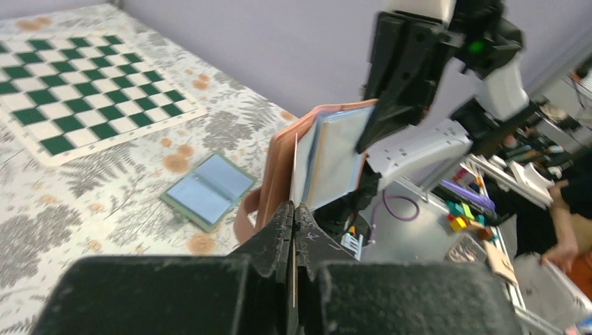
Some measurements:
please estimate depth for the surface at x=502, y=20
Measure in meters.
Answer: 0.337 m
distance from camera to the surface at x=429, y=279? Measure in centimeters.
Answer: 3.3 cm
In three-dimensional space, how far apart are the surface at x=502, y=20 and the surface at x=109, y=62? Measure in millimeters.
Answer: 724 mm
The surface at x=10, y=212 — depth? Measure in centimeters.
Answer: 38.3 cm
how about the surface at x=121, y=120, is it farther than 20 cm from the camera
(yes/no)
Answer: yes
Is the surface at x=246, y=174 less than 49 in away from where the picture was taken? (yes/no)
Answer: yes
